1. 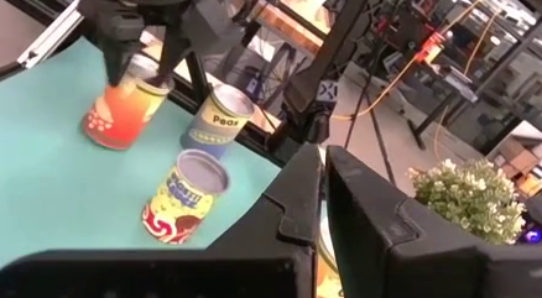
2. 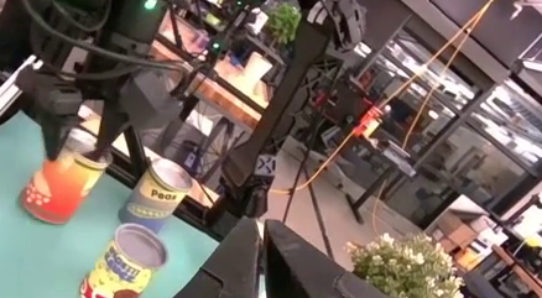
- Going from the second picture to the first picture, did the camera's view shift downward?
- Yes.
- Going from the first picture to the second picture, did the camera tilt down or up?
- Up.
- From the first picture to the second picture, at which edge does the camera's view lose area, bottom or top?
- Bottom.
